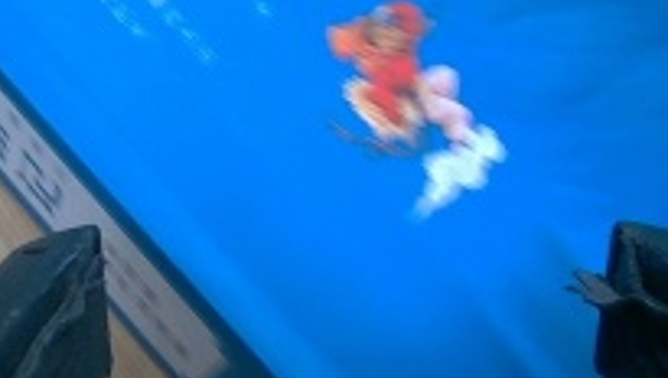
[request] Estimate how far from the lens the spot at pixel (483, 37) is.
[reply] roughly 0.225 m
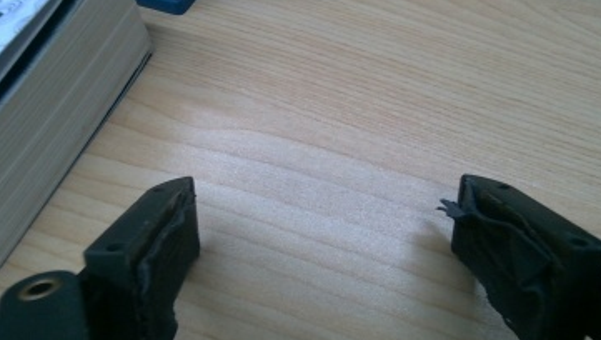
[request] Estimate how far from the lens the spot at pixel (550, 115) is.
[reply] roughly 0.133 m
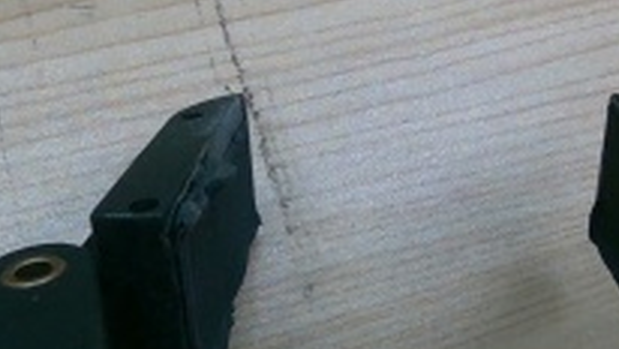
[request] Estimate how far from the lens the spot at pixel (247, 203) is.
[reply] roughly 0.102 m
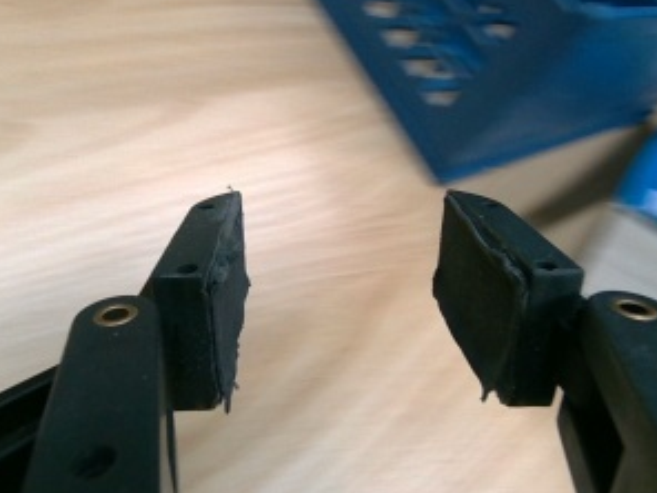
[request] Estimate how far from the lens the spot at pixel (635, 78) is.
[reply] roughly 0.246 m
